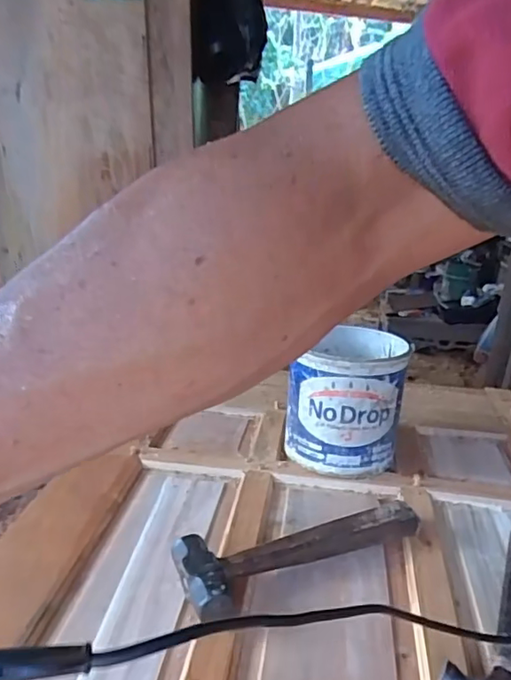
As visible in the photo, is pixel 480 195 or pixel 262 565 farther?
pixel 262 565

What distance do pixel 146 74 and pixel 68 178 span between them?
0.974 feet

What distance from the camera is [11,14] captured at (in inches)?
47.98

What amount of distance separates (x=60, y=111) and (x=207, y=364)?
4.192 ft

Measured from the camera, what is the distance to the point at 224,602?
534 millimetres

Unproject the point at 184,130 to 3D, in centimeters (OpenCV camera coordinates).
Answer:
(-16.8, -49.3, 135.9)

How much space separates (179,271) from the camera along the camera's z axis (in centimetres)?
16.8

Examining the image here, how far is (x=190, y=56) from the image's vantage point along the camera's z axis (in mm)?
1288

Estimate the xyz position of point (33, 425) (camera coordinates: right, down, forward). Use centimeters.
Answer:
(-7.0, 2.7, 17.6)

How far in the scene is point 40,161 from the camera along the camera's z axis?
133.4cm

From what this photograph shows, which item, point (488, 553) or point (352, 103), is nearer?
point (352, 103)

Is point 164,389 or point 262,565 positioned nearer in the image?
point 164,389

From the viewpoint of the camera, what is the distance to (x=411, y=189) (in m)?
0.18

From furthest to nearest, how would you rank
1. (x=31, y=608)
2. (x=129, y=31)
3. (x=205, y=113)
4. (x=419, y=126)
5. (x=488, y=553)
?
(x=205, y=113)
(x=129, y=31)
(x=488, y=553)
(x=31, y=608)
(x=419, y=126)

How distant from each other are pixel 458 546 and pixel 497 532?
0.07 meters

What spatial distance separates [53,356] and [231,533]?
1.852ft

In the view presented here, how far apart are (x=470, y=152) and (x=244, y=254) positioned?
0.235ft

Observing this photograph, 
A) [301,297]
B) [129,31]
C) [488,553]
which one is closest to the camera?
[301,297]

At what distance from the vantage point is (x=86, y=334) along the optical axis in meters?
0.17

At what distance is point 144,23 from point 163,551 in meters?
1.08

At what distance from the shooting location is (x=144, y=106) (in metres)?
1.30

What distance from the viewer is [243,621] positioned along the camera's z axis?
0.27m

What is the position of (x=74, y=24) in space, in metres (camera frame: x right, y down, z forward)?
(-0.374, -0.653, 1.215)
